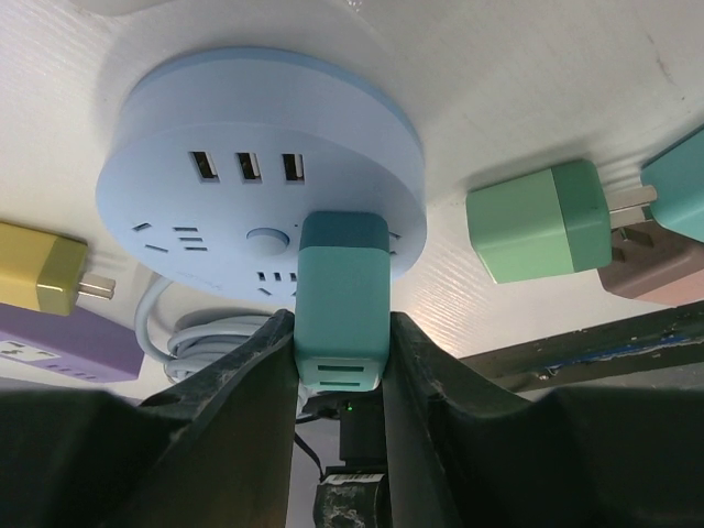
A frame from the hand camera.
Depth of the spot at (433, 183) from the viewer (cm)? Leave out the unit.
16.1
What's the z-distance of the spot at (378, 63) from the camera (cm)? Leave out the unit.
11.6
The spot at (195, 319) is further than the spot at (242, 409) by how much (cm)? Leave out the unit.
22.1
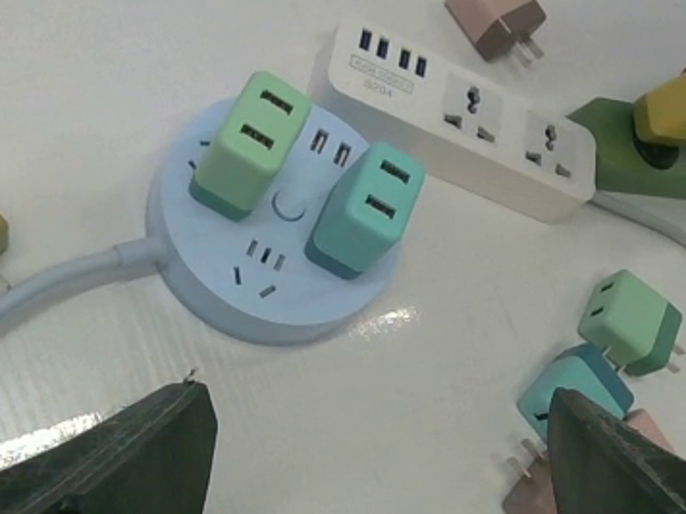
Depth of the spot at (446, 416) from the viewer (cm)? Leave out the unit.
35.1
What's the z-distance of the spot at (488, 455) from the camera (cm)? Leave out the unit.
35.2
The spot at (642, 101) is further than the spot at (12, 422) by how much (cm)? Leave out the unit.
14.1
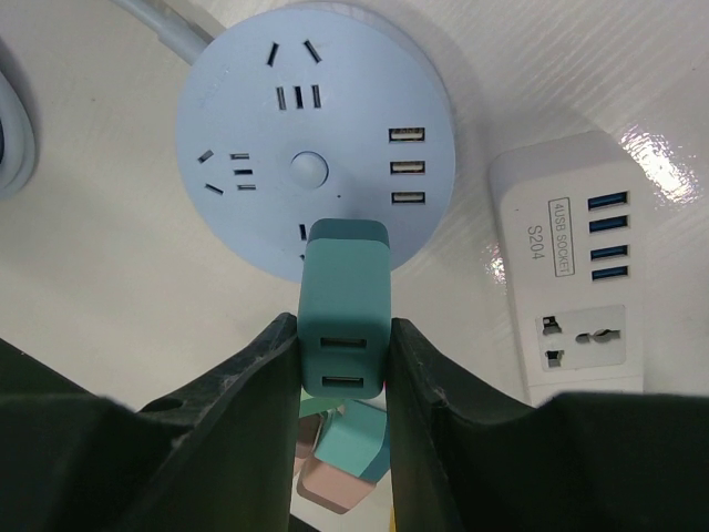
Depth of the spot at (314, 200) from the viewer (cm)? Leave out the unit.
16.9
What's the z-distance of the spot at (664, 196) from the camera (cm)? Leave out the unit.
17.4
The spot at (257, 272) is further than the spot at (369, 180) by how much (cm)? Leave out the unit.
7.0
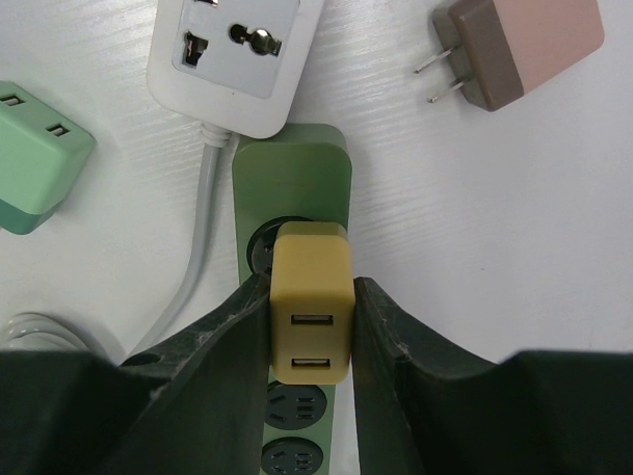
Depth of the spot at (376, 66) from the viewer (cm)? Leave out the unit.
16.0
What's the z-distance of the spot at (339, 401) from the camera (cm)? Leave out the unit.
25.1
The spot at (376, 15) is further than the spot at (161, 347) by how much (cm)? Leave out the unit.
7.1
